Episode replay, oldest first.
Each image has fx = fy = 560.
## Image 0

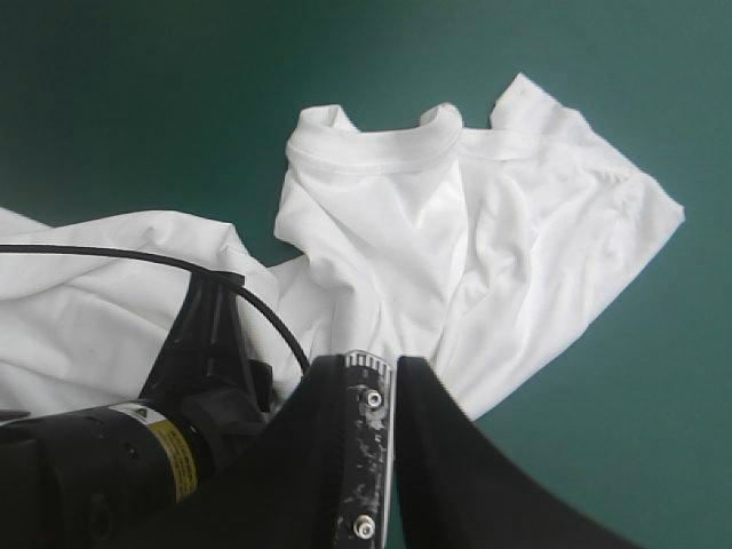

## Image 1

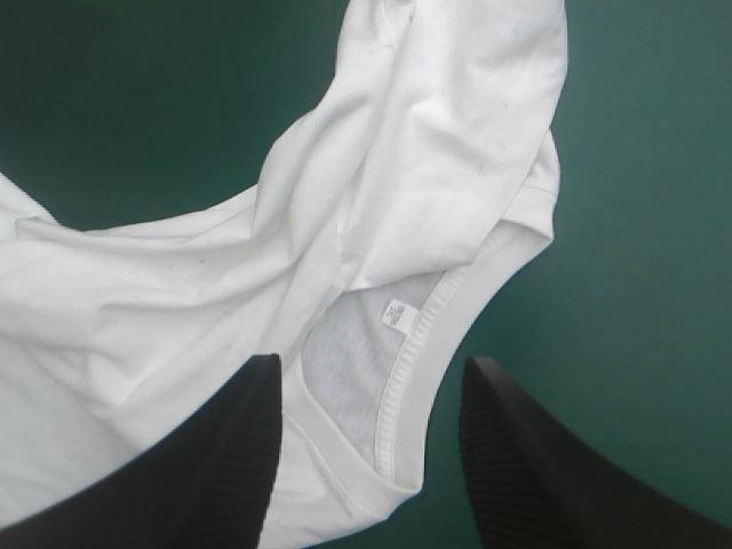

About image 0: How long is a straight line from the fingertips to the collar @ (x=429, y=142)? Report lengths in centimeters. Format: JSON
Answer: {"result_cm": 27.2}
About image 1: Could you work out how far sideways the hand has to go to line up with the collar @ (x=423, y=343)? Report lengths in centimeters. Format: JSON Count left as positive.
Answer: {"left_cm": -2.9}
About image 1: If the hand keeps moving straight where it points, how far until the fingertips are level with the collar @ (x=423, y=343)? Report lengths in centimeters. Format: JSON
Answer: {"result_cm": 15.4}
